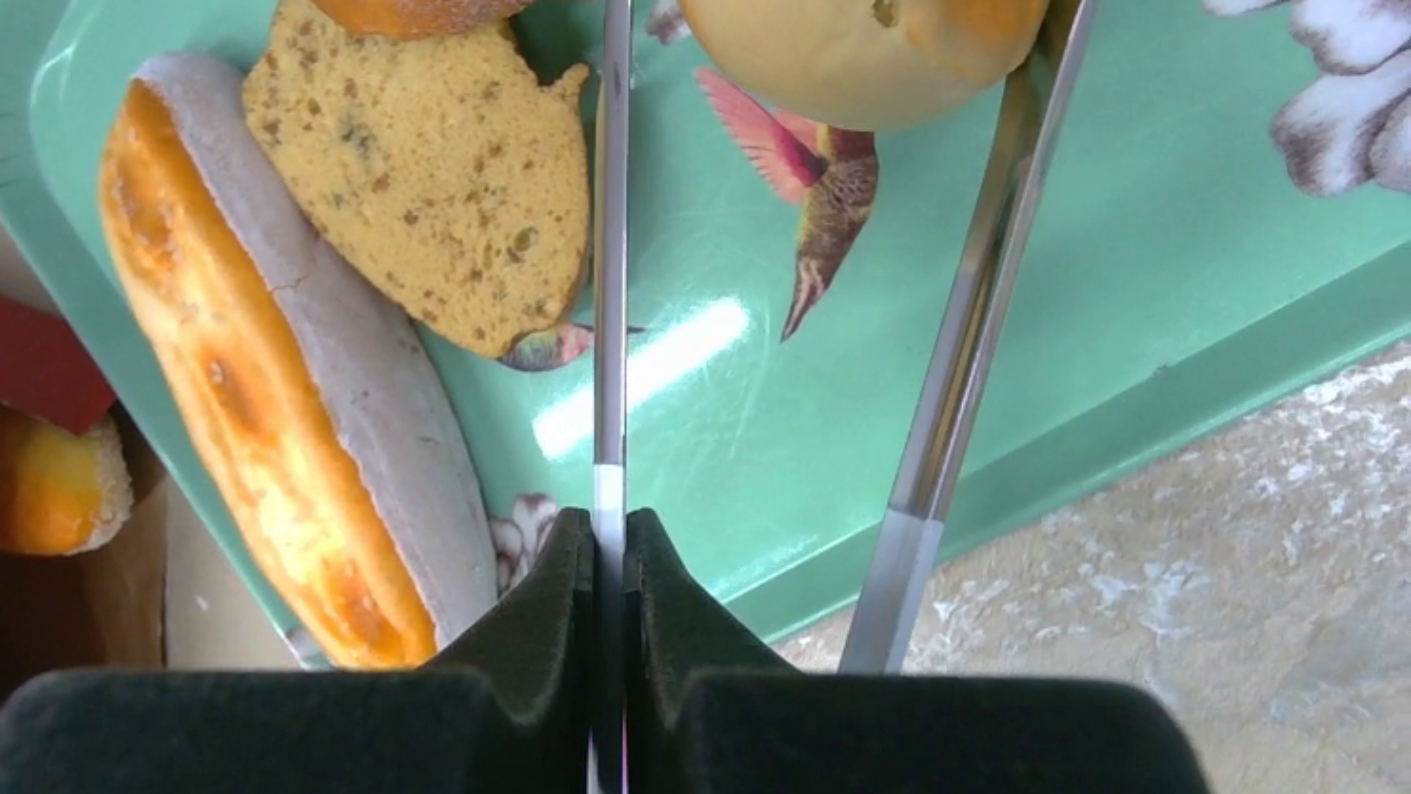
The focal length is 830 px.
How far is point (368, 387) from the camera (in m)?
0.224
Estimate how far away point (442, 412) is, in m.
0.243
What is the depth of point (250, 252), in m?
0.219
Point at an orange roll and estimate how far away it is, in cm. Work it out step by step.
Position in the image: (40, 482)
Edges: (53, 423), (53, 555)
Size in the image = 555 - 423 = 132 px
Actual size ~ 4.7 cm
Distance from the camera = focal length * actual size / size in the image = 830 * 4.7 / 132 = 29.6 cm
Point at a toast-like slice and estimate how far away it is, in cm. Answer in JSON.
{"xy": [435, 172], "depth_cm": 20.5}
